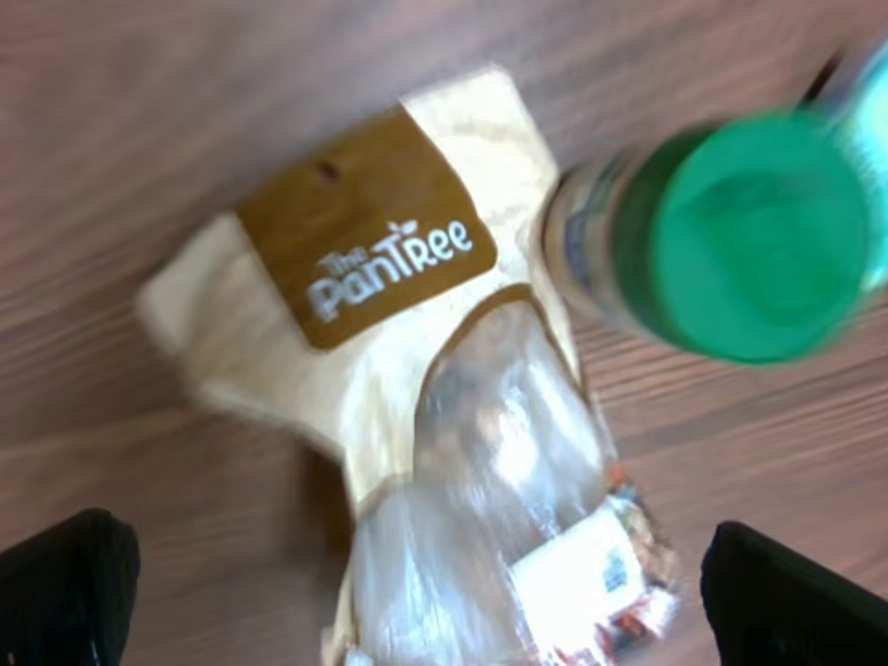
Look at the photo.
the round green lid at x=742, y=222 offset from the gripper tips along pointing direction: 7.8 centimetres
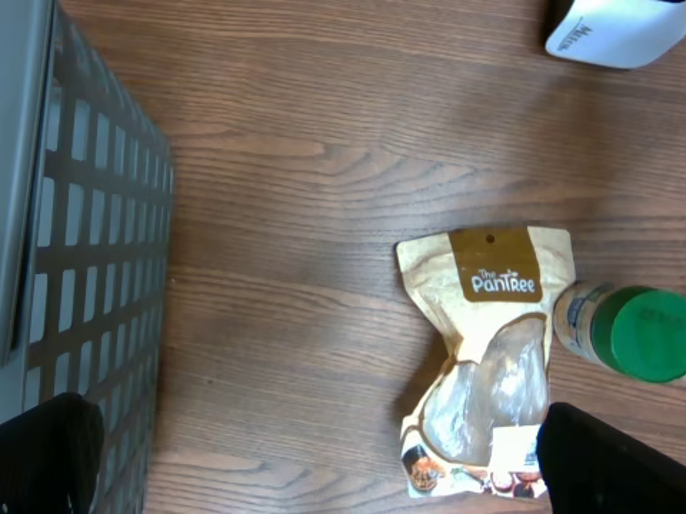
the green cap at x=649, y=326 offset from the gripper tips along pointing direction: 19.7 centimetres
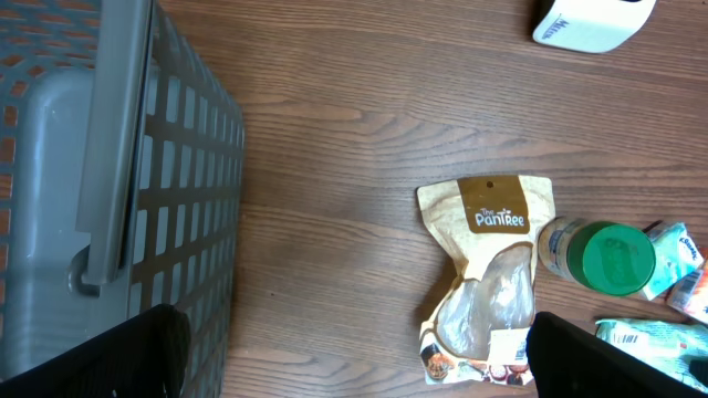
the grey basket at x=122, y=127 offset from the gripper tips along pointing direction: 5.8 centimetres
